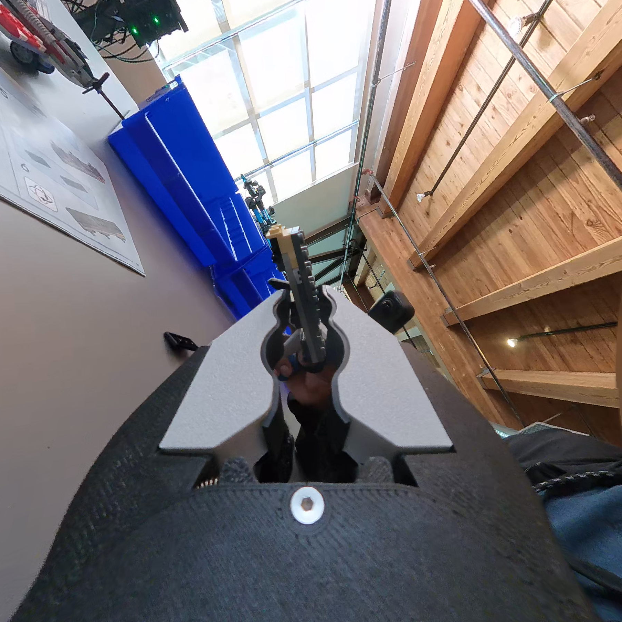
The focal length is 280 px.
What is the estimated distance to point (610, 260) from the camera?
214.6 centimetres

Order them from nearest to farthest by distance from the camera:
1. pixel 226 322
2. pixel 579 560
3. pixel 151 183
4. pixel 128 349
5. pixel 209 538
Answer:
pixel 209 538
pixel 128 349
pixel 579 560
pixel 151 183
pixel 226 322

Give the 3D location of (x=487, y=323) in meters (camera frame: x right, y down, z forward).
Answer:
(2.788, 0.208, 4.437)

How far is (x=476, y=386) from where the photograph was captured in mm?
4895

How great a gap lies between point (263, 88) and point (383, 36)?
1.227 metres

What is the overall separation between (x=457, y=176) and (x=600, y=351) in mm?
2516

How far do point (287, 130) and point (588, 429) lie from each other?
5207mm

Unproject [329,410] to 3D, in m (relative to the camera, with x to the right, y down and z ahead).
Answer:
(0.023, 0.122, 0.337)

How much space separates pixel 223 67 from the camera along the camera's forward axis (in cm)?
257.8

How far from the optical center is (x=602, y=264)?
7.230ft

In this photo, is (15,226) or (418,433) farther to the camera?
(15,226)

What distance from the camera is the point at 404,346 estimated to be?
0.308 ft

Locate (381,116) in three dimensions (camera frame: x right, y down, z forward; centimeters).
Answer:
(98.0, -269.7, 396.1)

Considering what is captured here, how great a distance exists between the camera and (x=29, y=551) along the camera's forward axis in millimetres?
80

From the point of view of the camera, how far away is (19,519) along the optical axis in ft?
0.266

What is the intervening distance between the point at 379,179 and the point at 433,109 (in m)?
1.703

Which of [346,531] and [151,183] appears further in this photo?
[151,183]

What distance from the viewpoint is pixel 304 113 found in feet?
11.238

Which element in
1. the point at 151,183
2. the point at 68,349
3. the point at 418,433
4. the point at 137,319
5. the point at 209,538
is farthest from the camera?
the point at 151,183

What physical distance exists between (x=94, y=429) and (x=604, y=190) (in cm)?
335.1

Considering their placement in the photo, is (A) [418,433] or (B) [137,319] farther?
(B) [137,319]

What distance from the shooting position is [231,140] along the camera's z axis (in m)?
3.275

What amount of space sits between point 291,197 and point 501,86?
2910 millimetres
